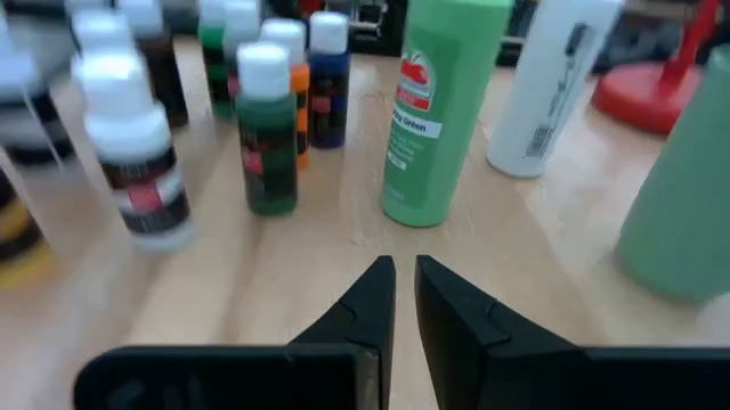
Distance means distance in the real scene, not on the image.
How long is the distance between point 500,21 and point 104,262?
23.7 cm

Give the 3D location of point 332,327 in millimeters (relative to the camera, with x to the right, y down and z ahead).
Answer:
(-6, 21, 64)

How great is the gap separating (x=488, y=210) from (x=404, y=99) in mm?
113

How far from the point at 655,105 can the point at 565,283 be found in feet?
0.995

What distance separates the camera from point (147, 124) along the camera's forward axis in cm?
16.9

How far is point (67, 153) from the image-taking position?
23.8cm

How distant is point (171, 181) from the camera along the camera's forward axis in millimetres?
189

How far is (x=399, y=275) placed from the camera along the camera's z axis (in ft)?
0.693

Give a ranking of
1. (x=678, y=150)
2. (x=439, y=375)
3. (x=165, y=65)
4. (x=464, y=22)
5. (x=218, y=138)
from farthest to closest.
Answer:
(x=218, y=138), (x=165, y=65), (x=678, y=150), (x=464, y=22), (x=439, y=375)

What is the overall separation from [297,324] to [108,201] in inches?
6.09

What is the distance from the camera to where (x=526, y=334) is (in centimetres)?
6.1

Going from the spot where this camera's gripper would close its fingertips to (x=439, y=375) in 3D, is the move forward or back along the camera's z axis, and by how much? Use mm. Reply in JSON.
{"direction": "back", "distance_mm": 29}

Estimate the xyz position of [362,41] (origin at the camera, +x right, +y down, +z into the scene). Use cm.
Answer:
(-0.7, -23.0, 51.5)

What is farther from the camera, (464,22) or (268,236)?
(268,236)

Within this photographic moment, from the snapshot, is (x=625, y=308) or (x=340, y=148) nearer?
(x=625, y=308)

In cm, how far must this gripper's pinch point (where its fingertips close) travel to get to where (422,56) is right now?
11.8

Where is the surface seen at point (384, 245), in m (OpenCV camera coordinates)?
(0.011, 0.024, 0.229)

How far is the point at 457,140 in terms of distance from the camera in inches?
8.16

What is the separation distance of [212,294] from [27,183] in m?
0.159

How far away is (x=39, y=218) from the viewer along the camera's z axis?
217 millimetres

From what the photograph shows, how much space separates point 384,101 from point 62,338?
1.094 feet

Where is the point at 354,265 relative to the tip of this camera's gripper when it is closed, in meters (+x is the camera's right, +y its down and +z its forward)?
(-0.018, 0.016, 0.104)

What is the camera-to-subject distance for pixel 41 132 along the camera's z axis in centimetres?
21.9

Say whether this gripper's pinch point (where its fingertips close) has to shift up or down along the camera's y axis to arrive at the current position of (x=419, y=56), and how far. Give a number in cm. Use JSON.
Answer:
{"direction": "up", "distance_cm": 9.3}

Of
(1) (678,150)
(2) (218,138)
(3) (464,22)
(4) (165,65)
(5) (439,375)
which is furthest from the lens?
(2) (218,138)

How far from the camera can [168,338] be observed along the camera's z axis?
0.549 ft

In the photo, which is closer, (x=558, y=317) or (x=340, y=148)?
(x=558, y=317)
